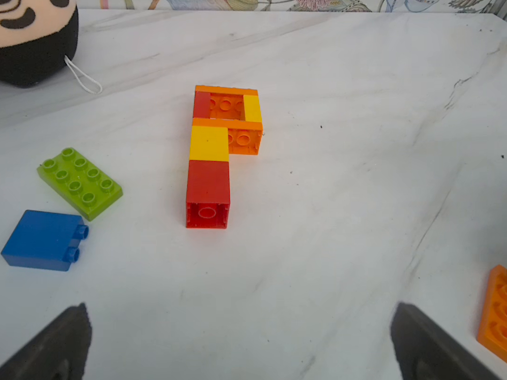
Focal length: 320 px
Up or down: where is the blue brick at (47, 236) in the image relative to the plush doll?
down
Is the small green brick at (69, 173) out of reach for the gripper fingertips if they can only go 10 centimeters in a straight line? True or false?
true
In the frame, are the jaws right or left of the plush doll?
right
